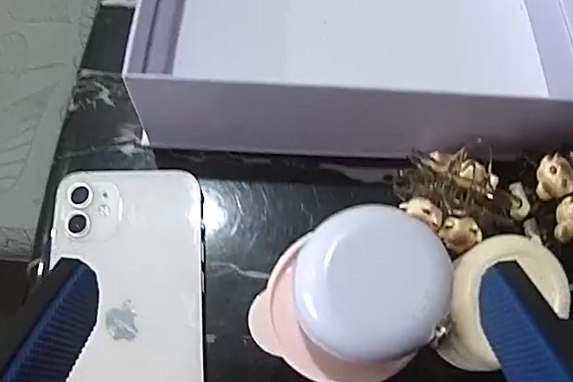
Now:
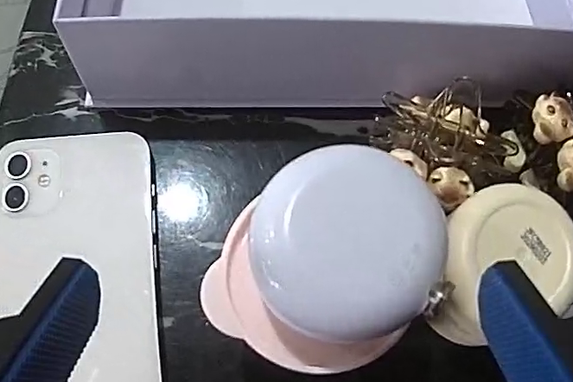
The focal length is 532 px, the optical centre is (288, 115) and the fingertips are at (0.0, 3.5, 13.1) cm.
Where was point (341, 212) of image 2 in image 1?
[368, 259]
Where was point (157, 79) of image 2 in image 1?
[208, 126]
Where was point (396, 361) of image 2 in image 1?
[406, 381]
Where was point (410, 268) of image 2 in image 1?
[422, 305]
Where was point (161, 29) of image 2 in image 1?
[214, 89]
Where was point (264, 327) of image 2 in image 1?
[299, 347]
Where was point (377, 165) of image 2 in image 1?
[398, 224]
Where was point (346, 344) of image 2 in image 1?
[366, 364]
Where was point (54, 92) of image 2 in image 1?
[112, 129]
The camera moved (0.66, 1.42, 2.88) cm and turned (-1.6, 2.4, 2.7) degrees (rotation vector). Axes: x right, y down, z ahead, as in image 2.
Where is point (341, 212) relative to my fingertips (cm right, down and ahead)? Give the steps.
Same point in image 1: (368, 259)
Lens distortion: too large to triangulate
Depth: about 11.8 cm
Right of the camera = (x - centre x) * depth / focal length = (341 - 288) * 11.8 / 532 = 1.2 cm
Down from the camera = (y - centre y) * depth / focal length = (212 - 115) * 11.8 / 532 = 2.2 cm
Offset = (right, down, depth) - fingertips = (1.2, 2.2, 11.8) - (0.0, 3.5, 13.1) = (1.2, -1.3, -1.3) cm
Would the fingertips close on that exact spot? maybe
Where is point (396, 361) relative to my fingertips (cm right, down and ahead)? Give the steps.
Same point in image 1: (406, 381)
Lens distortion: too large to triangulate
Depth: about 17.4 cm
Right of the camera: about 3.9 cm
Down from the camera: about 8.9 cm
Offset = (right, down, depth) - fingertips = (3.9, 8.9, 17.4) - (0.0, 3.5, 13.1) = (3.9, 5.4, 4.3) cm
Would the fingertips close on that exact spot? no
